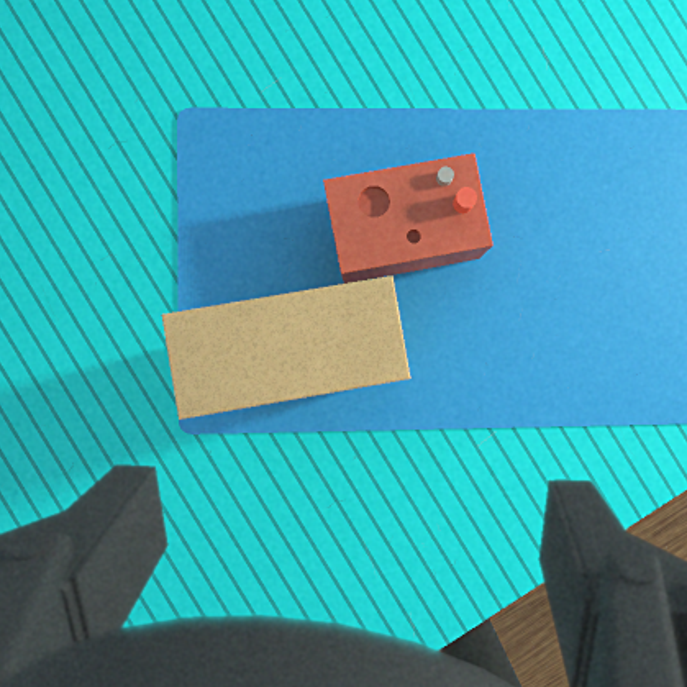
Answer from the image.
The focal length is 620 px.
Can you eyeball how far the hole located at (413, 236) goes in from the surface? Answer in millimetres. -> 7
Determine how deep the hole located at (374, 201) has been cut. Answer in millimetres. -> 6
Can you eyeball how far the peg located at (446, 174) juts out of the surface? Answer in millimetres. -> 9
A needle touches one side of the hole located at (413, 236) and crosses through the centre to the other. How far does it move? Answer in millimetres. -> 9
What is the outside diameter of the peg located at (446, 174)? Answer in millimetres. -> 10
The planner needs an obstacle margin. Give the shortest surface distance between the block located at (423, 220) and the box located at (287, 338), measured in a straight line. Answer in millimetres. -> 19
